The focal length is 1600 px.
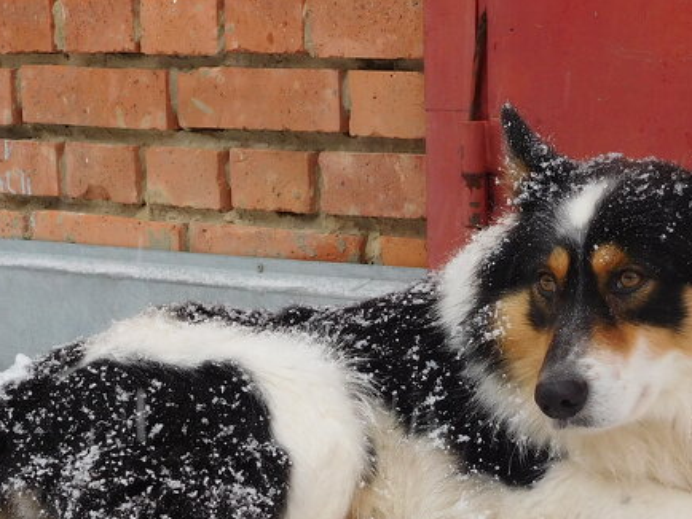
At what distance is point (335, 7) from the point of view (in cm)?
449

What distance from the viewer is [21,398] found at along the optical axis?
3087 mm

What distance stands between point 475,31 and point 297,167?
2.42 ft

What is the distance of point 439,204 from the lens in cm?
428

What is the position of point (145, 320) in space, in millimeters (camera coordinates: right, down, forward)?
(-411, 128, 3337)

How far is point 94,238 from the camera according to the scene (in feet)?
16.8

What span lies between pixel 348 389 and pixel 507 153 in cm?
58

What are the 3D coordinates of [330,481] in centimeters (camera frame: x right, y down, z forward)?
(-3, 42, 304)

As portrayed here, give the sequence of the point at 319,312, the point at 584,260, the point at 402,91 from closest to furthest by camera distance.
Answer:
the point at 584,260 < the point at 319,312 < the point at 402,91

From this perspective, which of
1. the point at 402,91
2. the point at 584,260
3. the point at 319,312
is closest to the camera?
the point at 584,260

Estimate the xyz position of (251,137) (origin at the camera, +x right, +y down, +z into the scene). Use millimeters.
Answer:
(-278, -360, 4809)

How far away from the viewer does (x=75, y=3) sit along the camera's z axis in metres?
5.04

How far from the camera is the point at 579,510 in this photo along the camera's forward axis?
121 inches

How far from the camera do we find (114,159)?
5046 millimetres

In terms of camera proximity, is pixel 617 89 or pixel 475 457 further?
pixel 617 89

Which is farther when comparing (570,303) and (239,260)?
(239,260)

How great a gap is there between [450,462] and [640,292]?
1.76ft

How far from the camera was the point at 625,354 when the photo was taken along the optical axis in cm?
290

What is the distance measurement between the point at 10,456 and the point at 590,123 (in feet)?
5.93

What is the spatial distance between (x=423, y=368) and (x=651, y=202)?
1.99 ft

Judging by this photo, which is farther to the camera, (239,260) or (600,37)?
(239,260)

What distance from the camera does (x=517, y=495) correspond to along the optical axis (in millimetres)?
3122

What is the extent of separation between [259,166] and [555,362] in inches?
79.8
